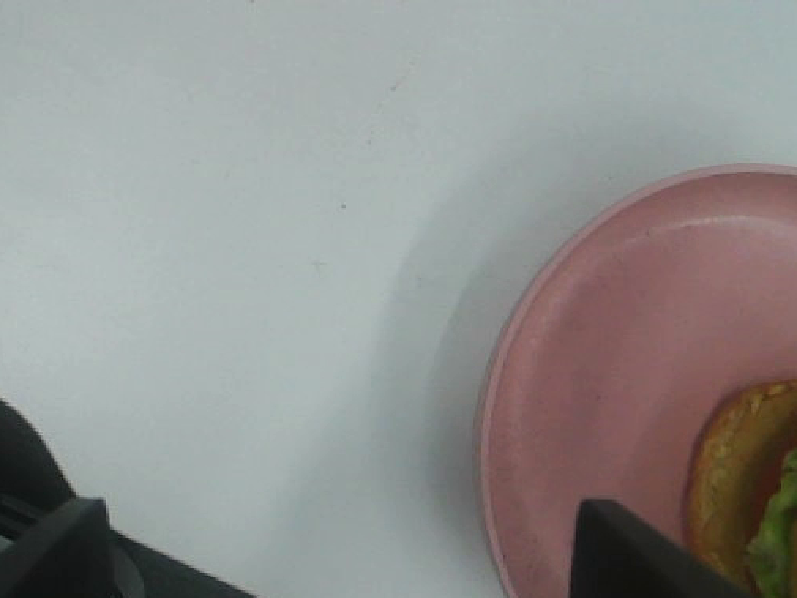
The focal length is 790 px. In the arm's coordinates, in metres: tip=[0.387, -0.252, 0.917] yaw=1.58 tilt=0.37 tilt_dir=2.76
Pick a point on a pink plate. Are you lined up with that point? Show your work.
Pink plate: at (598, 456)
Where the gripper would land: (269, 423)
Offset right in the picture ≈ 0.121 m
Offset up in the picture ≈ -0.012 m
Picture right, in the arm's axes = (cos(yaw), sin(yaw)) = (cos(1.58), sin(1.58)) = (-0.009, 1.000)
Picture up, in the arm's axes = (-sin(yaw), cos(yaw)) = (-1.000, -0.009)
Move = offset right × picture right + offset up × picture up = 0.121 × (-0.009, 1.000) + (-0.012) × (-1.000, -0.009) = (0.011, 0.121) m
New position = tip + move = (0.387, -0.252) + (0.011, 0.121) = (0.398, -0.131) m
Length of the move = √(0.011² + 0.121²) = 0.121 m
Lined up (within 0.02 m)? 0.121 ≥ 0.02, so no
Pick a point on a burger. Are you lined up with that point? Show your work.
Burger: at (788, 505)
Where the gripper would land: (269, 423)
Offset right in the picture ≈ 0.154 m
Offset up in the picture ≈ -0.018 m
Picture right, in the arm's axes = (cos(yaw), sin(yaw)) = (cos(1.58), sin(1.58)) = (-0.009, 1.000)
Picture up, in the arm's axes = (-sin(yaw), cos(yaw)) = (-1.000, -0.009)
Move = offset right × picture right + offset up × picture up = 0.154 × (-0.009, 1.000) + (-0.018) × (-1.000, -0.009) = (0.017, 0.154) m
New position = tip + move = (0.387, -0.252) + (0.017, 0.154) = (0.404, -0.098) m
Length of the move = √(0.017² + 0.154²) = 0.155 m
Lined up (within 0.02 m)? 0.155 ≥ 0.02, so no
